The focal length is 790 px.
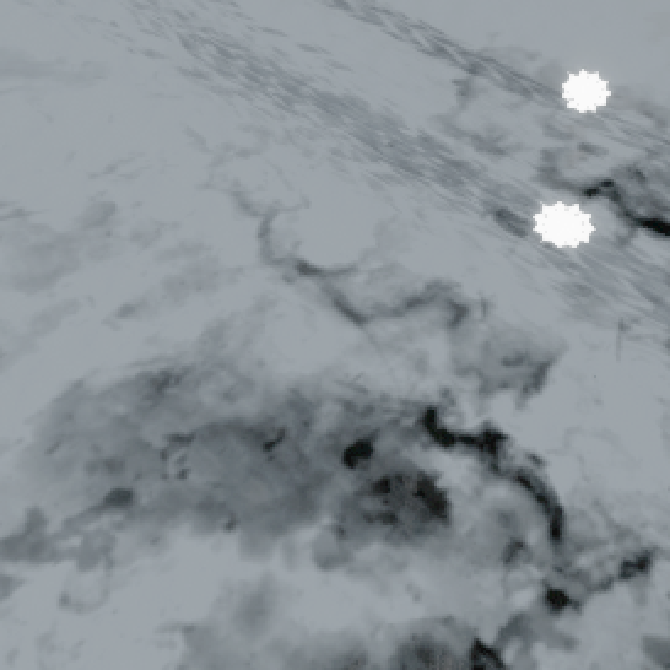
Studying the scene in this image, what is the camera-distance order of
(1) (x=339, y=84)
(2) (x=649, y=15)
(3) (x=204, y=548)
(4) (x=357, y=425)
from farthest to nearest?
(2) (x=649, y=15) → (1) (x=339, y=84) → (4) (x=357, y=425) → (3) (x=204, y=548)

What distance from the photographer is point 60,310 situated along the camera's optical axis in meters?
2.63

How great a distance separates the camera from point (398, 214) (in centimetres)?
284

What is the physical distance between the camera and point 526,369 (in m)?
2.38

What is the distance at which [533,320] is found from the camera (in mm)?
2505

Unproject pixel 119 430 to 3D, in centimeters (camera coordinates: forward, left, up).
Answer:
(235, 58, -25)

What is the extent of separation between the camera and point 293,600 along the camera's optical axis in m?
2.02

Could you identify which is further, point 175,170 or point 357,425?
point 175,170

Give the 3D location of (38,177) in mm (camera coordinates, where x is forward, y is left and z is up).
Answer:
(3053, 1078, 601)

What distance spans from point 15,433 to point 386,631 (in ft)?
3.83

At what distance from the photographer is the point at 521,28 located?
3.62 m

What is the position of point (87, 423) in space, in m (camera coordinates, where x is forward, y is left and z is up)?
(2.38, 0.68, -0.23)

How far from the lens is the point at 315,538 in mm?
2105

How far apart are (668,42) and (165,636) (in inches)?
129

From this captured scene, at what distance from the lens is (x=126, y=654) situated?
77.7 inches

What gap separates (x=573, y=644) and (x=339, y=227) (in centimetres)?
155

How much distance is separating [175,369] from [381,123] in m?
1.37

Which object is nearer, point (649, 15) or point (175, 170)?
point (175, 170)

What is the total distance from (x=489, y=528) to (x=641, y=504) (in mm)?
424

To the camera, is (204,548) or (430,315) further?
(430,315)

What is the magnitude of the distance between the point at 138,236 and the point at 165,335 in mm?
470

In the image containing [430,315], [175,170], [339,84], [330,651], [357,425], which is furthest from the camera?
[339,84]

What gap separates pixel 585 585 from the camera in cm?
197
